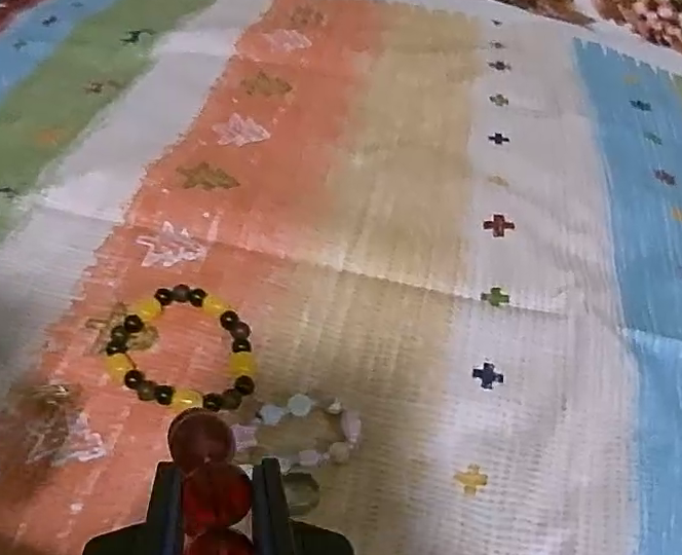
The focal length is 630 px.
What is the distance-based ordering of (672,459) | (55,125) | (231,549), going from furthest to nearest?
(55,125) → (672,459) → (231,549)

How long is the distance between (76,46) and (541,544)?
1.896 feet

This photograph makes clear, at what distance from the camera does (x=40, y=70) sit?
52.9 cm

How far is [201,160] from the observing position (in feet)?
1.420

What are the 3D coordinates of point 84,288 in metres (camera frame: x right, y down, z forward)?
(-0.146, 0.005, 0.342)

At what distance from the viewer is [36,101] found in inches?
19.23

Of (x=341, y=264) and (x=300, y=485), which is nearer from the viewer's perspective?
(x=300, y=485)

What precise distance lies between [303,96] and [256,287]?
214 mm

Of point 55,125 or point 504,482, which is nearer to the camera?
point 504,482

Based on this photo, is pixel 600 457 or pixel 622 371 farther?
pixel 622 371

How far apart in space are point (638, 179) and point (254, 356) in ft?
1.099

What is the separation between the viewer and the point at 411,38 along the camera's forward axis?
1.915 feet

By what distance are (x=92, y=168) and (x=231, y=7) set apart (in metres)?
0.290

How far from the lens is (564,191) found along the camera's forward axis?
1.430 ft

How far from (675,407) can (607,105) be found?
321mm

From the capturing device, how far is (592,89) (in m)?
0.551

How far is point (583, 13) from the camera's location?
677 mm

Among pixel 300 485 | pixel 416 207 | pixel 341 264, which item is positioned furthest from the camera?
pixel 416 207

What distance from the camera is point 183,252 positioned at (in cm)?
36.8

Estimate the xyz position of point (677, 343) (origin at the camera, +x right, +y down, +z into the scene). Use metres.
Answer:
(0.205, 0.034, 0.342)

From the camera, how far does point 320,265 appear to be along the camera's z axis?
369mm

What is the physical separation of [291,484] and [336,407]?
0.147 feet

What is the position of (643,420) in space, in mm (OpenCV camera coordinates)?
(165, 71, 305)
